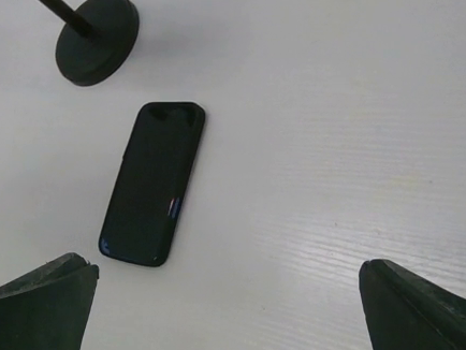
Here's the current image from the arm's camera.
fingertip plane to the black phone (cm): 21.4
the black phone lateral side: left
